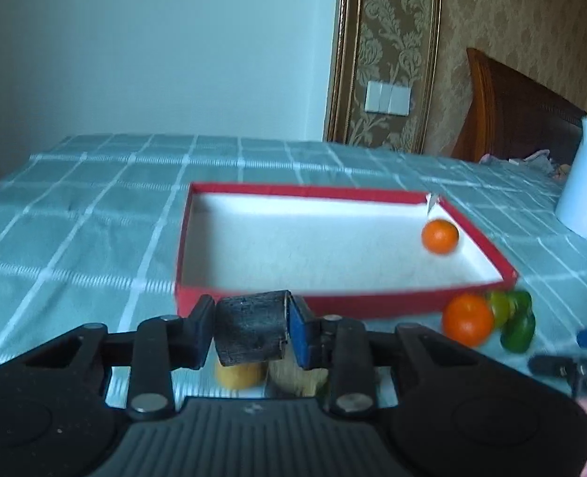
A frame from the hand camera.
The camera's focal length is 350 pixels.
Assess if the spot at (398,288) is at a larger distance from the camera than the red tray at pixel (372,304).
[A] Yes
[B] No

A

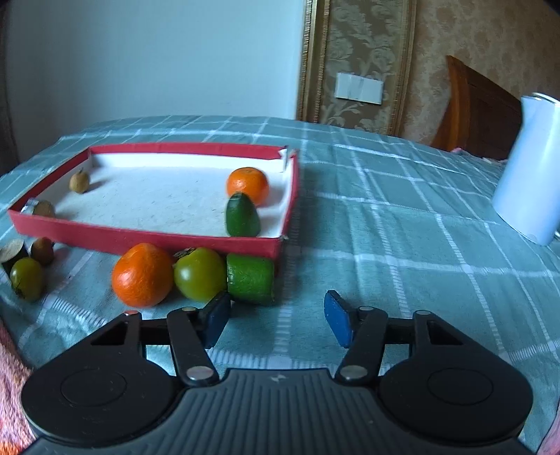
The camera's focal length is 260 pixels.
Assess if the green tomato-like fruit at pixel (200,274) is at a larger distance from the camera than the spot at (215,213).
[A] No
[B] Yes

A

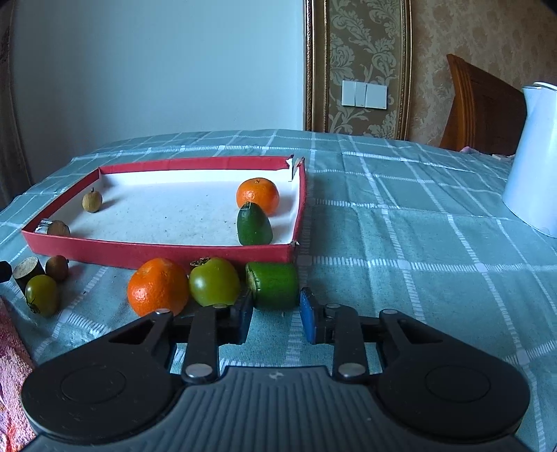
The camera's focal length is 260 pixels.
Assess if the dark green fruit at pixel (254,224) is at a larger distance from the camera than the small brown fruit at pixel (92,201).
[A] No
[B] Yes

A

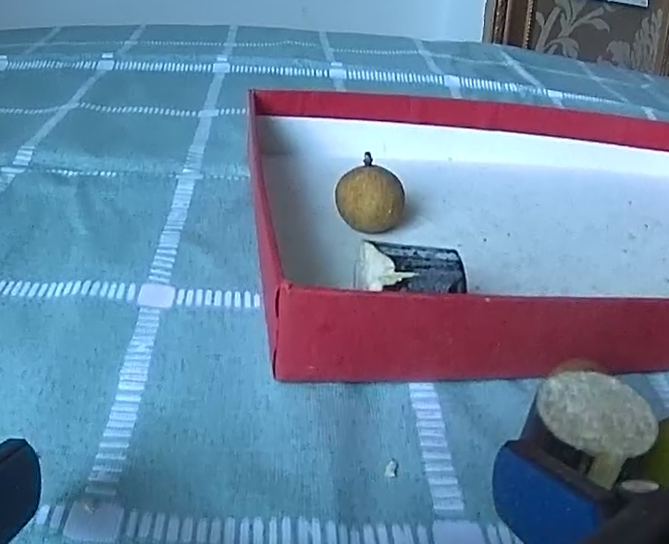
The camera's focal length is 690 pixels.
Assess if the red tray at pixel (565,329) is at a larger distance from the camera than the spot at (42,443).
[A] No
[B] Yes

B

